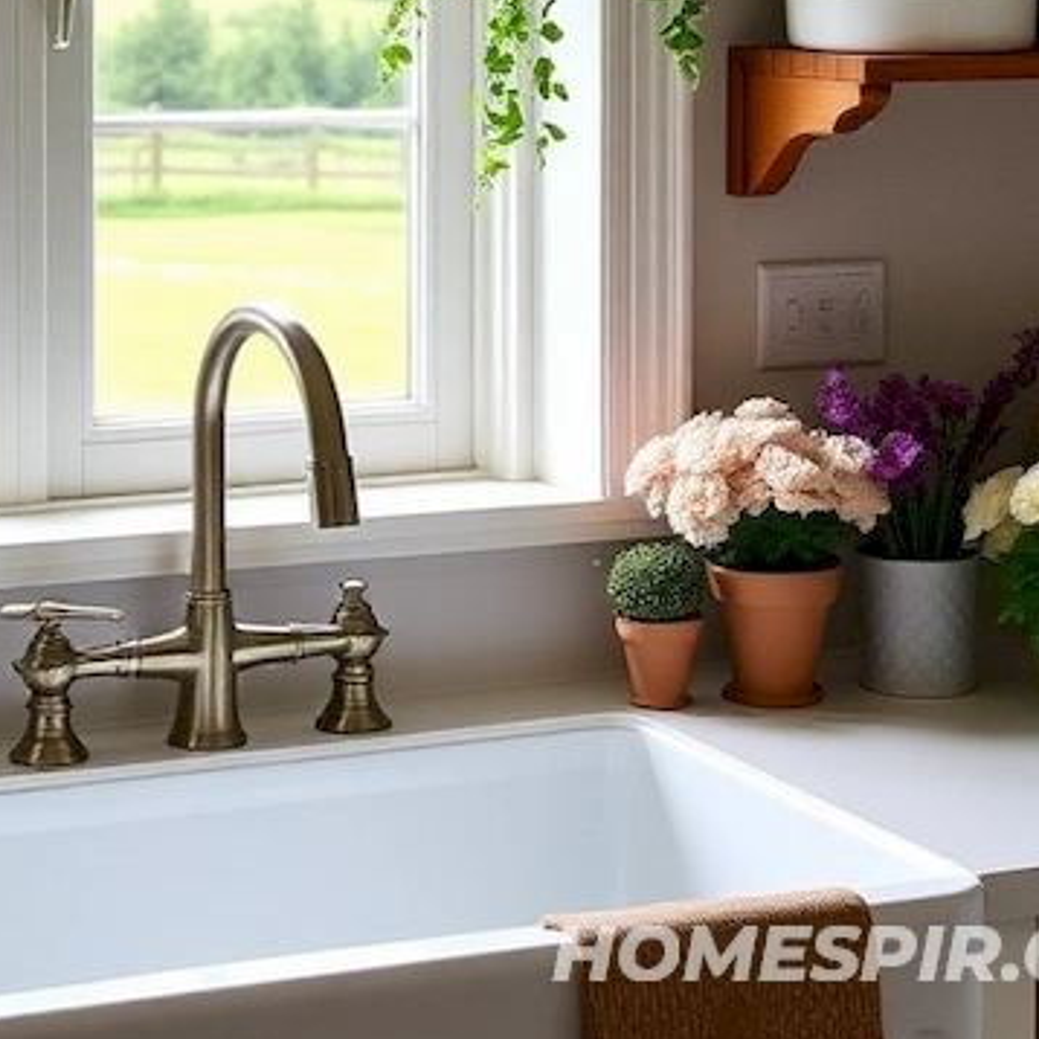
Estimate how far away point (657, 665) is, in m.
2.48
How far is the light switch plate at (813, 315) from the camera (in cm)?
263.7
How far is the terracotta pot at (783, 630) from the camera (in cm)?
248.2
